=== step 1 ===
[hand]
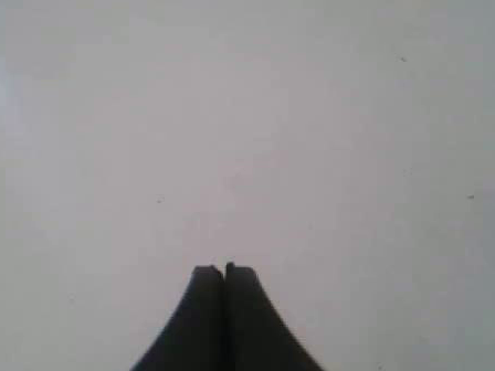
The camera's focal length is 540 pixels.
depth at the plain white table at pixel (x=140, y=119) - 383 millimetres.
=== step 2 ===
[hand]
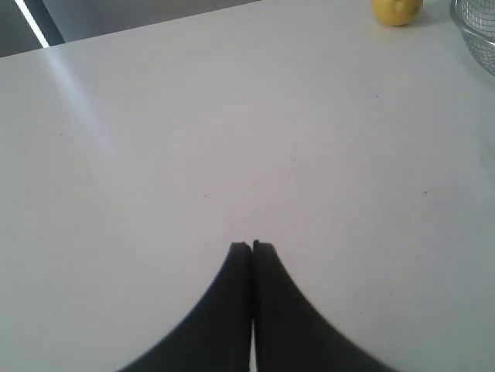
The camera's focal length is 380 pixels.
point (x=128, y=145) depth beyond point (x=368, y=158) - 82 millimetres.
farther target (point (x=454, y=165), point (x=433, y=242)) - Point (x=454, y=165).
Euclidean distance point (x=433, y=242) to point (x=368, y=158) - 93 millimetres.
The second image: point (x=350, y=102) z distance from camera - 386 millimetres.
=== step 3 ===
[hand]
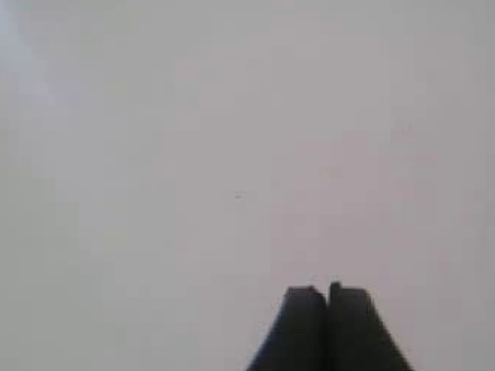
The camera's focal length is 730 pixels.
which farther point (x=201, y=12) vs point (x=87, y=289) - Point (x=201, y=12).
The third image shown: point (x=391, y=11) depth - 402 millimetres.
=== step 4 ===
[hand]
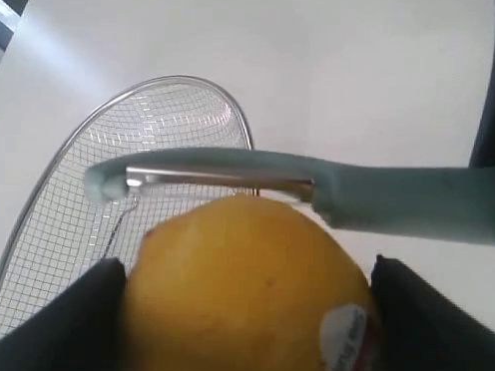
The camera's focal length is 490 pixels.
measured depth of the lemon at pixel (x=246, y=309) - 93 millimetres.
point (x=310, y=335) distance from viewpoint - 93 millimetres.
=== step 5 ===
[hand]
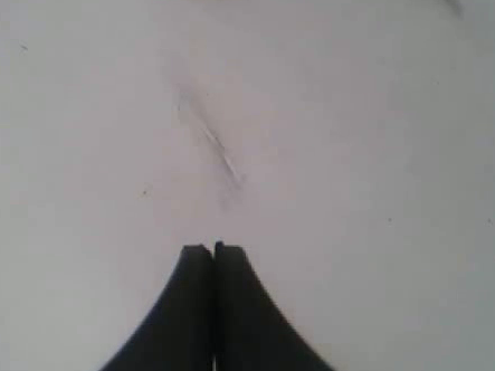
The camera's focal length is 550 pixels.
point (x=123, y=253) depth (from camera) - 361 millimetres.
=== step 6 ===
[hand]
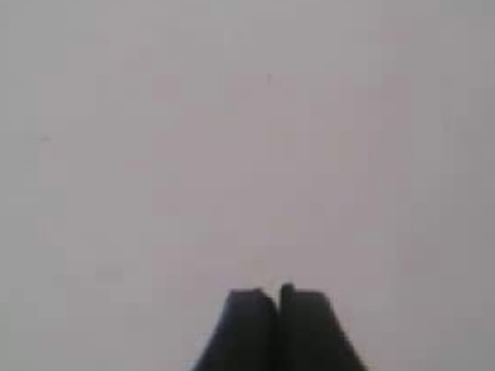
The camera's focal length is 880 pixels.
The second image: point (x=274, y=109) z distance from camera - 403 millimetres.
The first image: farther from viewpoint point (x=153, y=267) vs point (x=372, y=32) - Point (x=372, y=32).
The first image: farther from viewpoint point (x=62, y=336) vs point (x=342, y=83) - Point (x=342, y=83).
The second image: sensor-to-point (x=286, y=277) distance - 92 millimetres.
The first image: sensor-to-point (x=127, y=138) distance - 369 millimetres.
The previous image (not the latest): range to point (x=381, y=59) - 363 millimetres.
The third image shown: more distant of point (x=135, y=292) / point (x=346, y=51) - Point (x=346, y=51).
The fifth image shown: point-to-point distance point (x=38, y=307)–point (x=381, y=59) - 277 millimetres.
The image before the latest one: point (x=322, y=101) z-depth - 363 millimetres.
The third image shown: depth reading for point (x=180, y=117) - 376 millimetres.
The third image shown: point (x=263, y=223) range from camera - 305 millimetres.
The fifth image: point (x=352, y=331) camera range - 343 millimetres.
